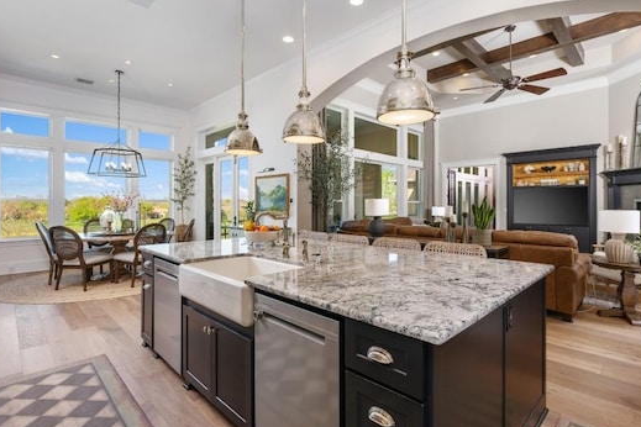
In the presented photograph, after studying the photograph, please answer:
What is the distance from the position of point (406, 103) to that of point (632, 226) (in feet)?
10.7

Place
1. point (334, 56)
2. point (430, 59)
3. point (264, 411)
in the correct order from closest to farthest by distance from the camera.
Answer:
point (264, 411) < point (334, 56) < point (430, 59)

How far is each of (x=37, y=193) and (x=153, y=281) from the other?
220 inches

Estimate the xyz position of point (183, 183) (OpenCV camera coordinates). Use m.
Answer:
(-3.19, -0.73, 8.33)

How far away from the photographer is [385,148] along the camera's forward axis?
7696 mm

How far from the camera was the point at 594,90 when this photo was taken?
6.44 metres

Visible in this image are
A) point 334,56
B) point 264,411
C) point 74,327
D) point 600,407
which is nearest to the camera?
point 264,411

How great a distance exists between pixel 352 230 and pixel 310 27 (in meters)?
2.93

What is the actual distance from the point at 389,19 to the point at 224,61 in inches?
110

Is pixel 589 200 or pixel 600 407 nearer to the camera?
pixel 600 407

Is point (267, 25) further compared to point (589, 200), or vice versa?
point (589, 200)

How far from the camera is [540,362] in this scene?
6.60 ft

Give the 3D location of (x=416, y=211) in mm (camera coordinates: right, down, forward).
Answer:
(2492, -60, 8734)

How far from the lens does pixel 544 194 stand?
23.5ft

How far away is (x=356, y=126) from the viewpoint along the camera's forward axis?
6.98 metres

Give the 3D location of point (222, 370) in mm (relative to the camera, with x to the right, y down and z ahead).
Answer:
(-553, 901, 2059)

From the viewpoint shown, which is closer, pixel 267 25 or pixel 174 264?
pixel 174 264

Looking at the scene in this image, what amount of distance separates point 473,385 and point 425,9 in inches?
146

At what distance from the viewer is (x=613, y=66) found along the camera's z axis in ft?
19.3

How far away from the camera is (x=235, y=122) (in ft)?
22.9

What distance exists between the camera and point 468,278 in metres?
1.77

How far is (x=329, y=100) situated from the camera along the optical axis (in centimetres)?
517

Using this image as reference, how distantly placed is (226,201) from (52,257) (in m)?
3.09
